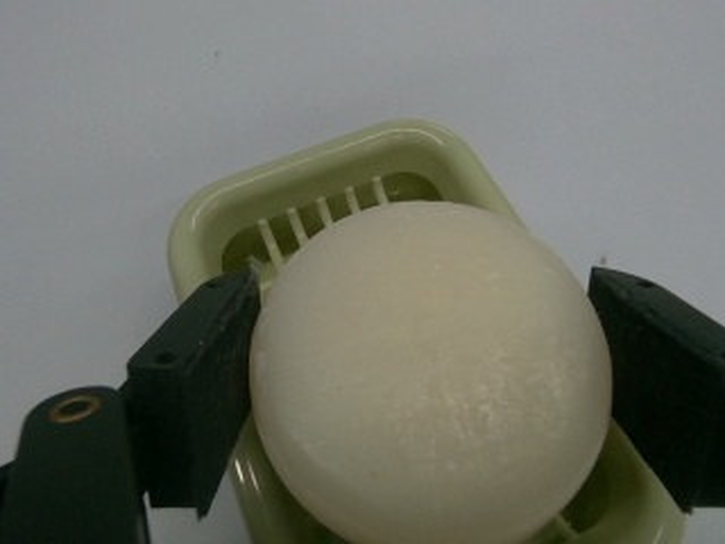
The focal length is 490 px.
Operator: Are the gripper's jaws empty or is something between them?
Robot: Something is between them
Operator: what depth is pixel <655, 55> at
Measure in cm. Answer in JSON.
Robot: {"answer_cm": 19.0}
Operator: Tell me the distance from the viewpoint to the pale green slatted soap dish seen at <336, 182>. Measure in cm. Answer in JSON.
Robot: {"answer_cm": 13.8}
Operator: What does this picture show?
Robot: A rounded off-white object, possibly a bar of soap, sits between dark gripper jaws over a pale green slatted dish on a plain light surface.
Operator: the depth at pixel <311, 474>? Measure in cm. Answer in JSON.
Robot: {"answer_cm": 7.1}
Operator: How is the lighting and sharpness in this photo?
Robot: The lighting is soft and a bit dim, and the picture is slightly grainy but clear enough to make out the main things.
Operator: how far away is pixel <141, 137> from the camera in this shot
Measure in cm. Answer in JSON.
Robot: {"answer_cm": 17.8}
